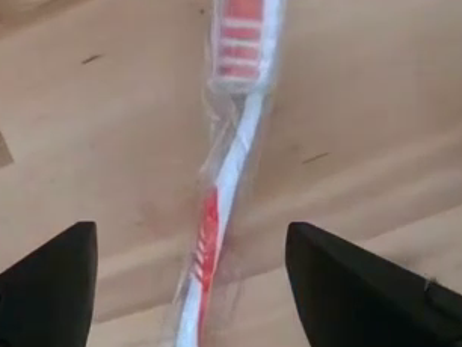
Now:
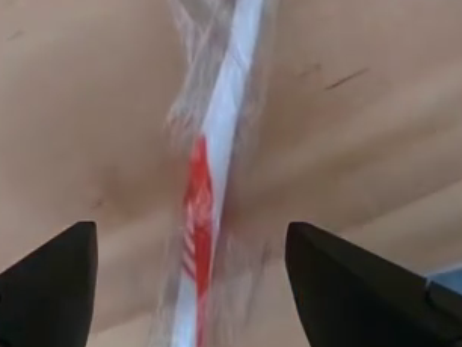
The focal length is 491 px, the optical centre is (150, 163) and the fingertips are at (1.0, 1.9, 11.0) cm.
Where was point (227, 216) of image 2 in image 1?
[227, 241]
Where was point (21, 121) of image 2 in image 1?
[94, 165]
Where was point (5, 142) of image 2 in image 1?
[80, 177]
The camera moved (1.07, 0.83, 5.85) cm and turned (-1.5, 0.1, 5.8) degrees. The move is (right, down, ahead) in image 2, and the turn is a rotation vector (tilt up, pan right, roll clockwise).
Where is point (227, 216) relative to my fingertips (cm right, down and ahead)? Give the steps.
Same point in image 1: (227, 241)
Lens distortion: small
Without the rotation = (227, 241) rotated by (1.5, -0.1, -5.8) degrees = (233, 220)
Shift in x = 233 - 227 = 6 px, too small to triangulate
Estimated depth ≈ 12.0 cm
Right of the camera = (x - centre x) · depth / focal length = (227 - 150) · 12.0 / 491 = 1.9 cm
Down from the camera = (y - centre y) · depth / focal length = (216 - 163) · 12.0 / 491 = 1.3 cm
From the fingertips = (right, down, depth) - fingertips = (1.9, 1.3, 12.0) - (1.0, 1.9, 11.0) = (0.9, -0.6, 1.0) cm
Between the fingers? maybe
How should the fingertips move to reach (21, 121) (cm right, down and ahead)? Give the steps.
Same point in image 1: (94, 165)
Lens distortion: small
Without the rotation = (94, 165) rotated by (1.5, -0.1, -5.8) degrees = (93, 158)
Shift in x = 93 - 21 = 72 px
Pixels from centre = 93 - 150 = -57 px
Depth = (focal length · move right - pixels from centre · move ahead) / shift = (491 · 1.07 - (-57) · 5.85) / 72 = (525.37 - (-333.45)) / 72 = 858.82 / 72 = 11.9 cm
Right of the camera = (x - centre x) · depth / focal length = (21 - 150) · 11.9 / 491 = -3.1 cm
Down from the camera = (y - centre y) · depth / focal length = (121 - 163) · 11.9 / 491 = -1.0 cm
From the fingertips = (right, down, depth) - fingertips = (-3.1, -1.0, 11.9) - (1.0, 1.9, 11.0) = (-4.1, -2.9, 0.9) cm
Between the fingers? no
